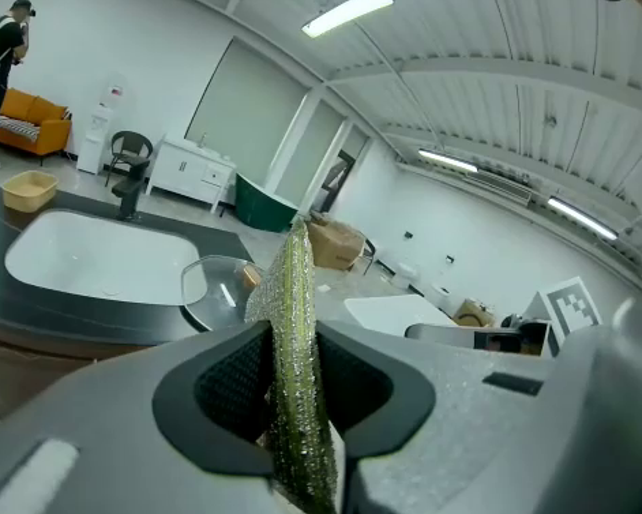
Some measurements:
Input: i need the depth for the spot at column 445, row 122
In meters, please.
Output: 2.67
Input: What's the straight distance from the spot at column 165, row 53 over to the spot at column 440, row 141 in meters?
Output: 4.55
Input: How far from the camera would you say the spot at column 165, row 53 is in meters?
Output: 1.41
